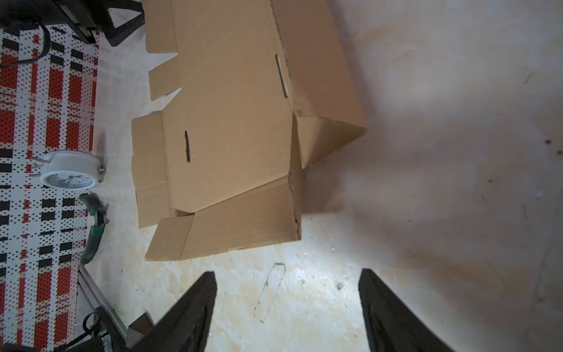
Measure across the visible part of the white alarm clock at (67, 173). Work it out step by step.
Physical size ~ 8.4 cm
Edge pixels: (66, 189), (69, 150)
Size in pixels = sqrt((69 - 66)**2 + (189 - 150)**2) = 39 px
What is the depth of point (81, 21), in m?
0.25
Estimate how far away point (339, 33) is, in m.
0.14
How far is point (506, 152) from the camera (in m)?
0.09
